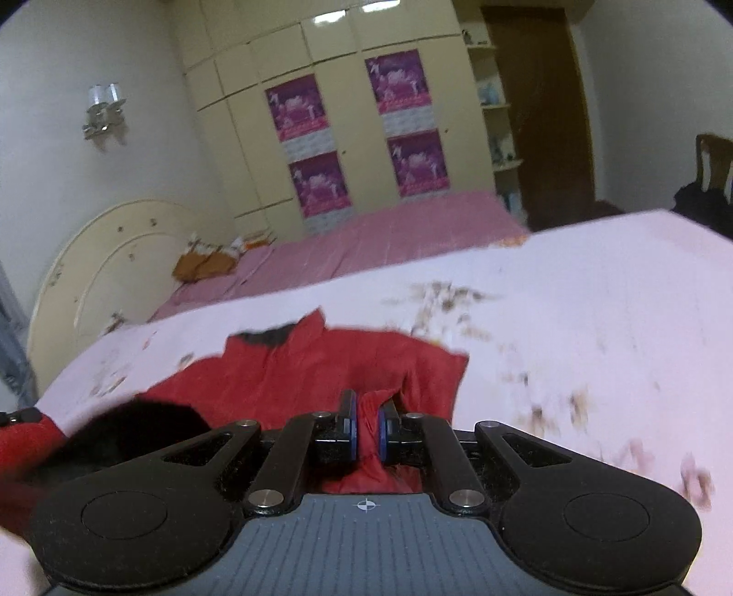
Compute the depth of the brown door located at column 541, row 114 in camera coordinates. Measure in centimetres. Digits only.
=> 245.4
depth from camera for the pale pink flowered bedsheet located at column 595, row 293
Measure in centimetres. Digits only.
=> 47.1
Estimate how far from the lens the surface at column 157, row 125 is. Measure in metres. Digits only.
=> 1.776
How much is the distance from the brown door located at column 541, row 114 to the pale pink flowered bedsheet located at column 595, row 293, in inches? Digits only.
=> 116.9
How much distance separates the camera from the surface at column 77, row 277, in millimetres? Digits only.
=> 1145
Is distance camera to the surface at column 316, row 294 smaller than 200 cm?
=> yes
